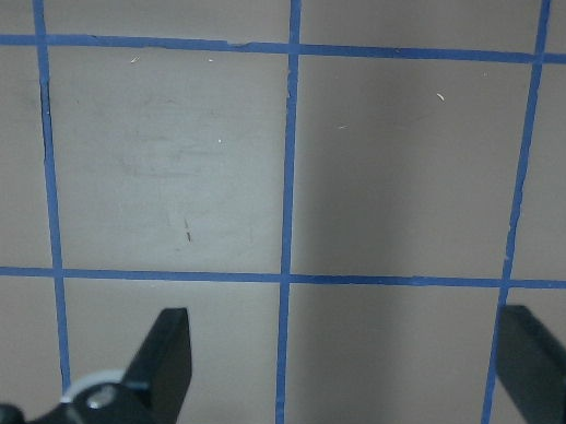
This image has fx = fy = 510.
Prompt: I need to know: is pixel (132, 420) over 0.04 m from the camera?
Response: Yes

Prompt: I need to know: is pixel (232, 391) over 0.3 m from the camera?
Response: Yes

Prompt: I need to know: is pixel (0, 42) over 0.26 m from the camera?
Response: Yes

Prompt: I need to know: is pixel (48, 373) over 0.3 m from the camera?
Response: Yes

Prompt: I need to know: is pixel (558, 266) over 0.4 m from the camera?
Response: Yes

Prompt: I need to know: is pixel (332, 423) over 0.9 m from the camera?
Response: No

